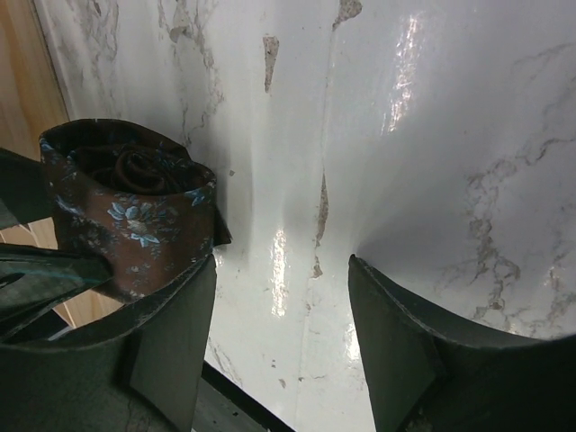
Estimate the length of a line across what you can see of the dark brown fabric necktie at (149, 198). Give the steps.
Physical size ≈ 8.5 cm
Edge pixels: (54, 224), (215, 181)
Size in the image = √((215 - 54)² + (224 - 181)²) = 167 px
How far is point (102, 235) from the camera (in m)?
0.16
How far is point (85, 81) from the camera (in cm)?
22.2
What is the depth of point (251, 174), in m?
0.17
